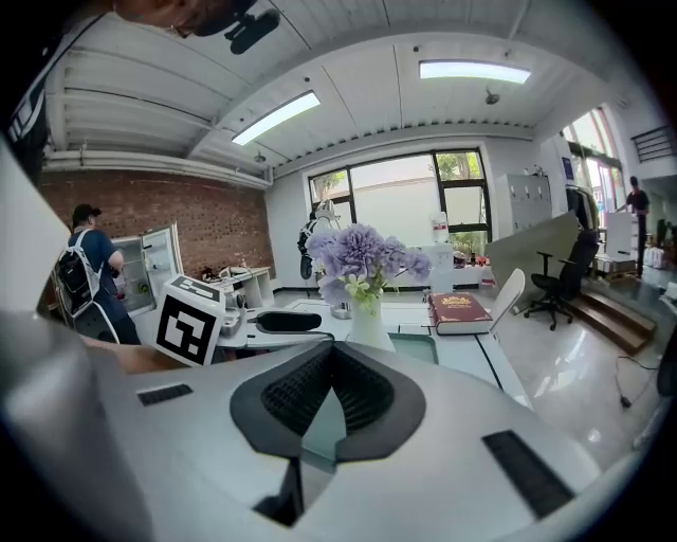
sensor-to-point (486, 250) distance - 239 cm
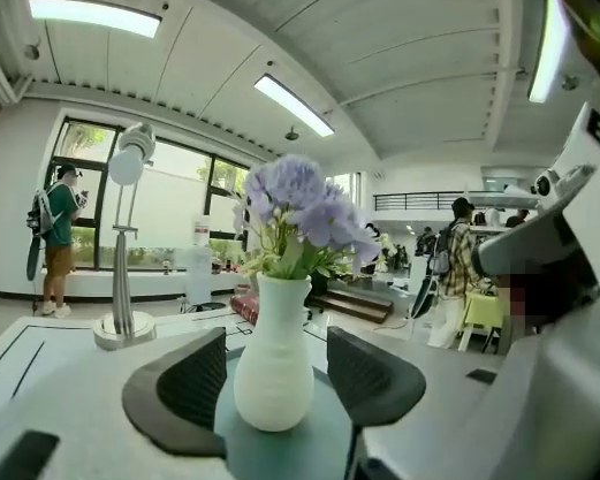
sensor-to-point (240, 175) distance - 329 cm
